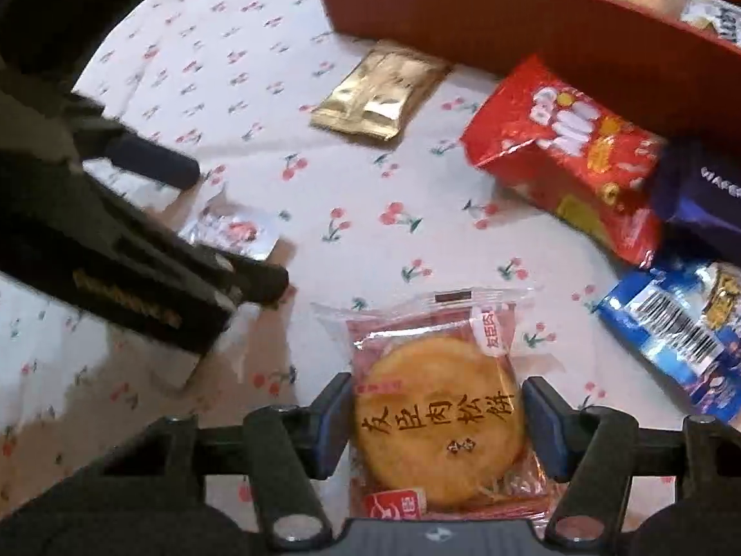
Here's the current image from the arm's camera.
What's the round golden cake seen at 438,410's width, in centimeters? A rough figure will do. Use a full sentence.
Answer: Measured across, the round golden cake seen at 438,410 comes to 5cm.
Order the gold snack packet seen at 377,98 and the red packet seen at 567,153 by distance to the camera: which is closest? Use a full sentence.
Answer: Between the gold snack packet seen at 377,98 and the red packet seen at 567,153, the one that comes first in depth is the red packet.
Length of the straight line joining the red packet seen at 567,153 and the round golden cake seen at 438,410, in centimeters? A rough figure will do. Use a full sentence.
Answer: The direct distance between the red packet seen at 567,153 and the round golden cake seen at 438,410 works out to 12cm.
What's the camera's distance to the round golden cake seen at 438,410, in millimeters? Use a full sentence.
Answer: The round golden cake seen at 438,410 lies at roughly 128mm from the camera.
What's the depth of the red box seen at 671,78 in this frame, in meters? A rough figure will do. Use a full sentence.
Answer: Along the camera's viewing axis, the red box seen at 671,78 is 0.19m out.
